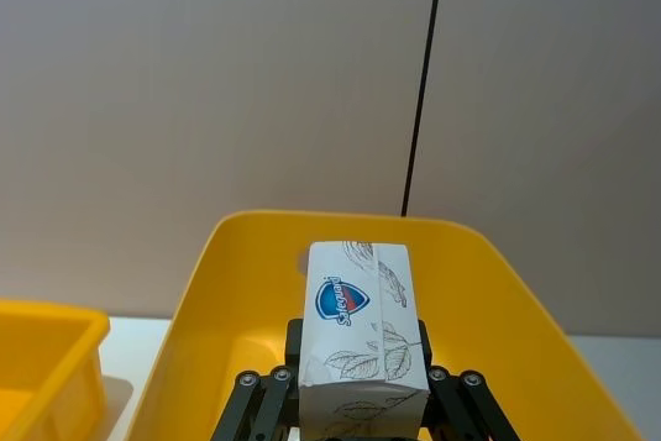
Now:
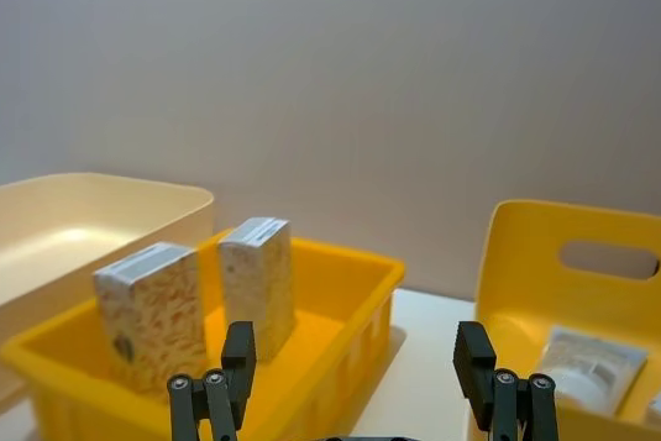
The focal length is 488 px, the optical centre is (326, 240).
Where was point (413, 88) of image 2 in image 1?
[96, 74]
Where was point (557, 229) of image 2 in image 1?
[291, 237]
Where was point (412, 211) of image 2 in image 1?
[127, 227]
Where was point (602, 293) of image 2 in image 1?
hidden
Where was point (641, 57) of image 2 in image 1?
[354, 42]
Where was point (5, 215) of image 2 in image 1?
out of view
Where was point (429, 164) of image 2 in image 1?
[137, 170]
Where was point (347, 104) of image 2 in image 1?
[9, 95]
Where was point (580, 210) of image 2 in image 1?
[312, 215]
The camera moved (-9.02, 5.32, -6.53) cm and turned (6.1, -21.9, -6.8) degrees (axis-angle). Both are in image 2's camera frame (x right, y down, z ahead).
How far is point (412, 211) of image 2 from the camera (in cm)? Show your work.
Same point in image 1: (127, 227)
Lens distortion: small
With the camera's turn undone = (127, 227) rotated by (-6.1, 21.9, 6.8) degrees = (323, 267)
Shift in x = 323 - 412 = -89 px
Pixels from centre = 323 - 326 = -3 px
Depth = (focal length * move right - pixels from centre * move ahead) / shift = (488 * (-9.02) - (-3) * (-6.53)) / (-89) = (-4401.76 - 19.59) / (-89) = -4421.35 / (-89) = 49.7 cm
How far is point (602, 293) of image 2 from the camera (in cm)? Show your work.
Same point in image 1: hidden, so can't triangulate
Depth by eye ≈ 43.1 cm
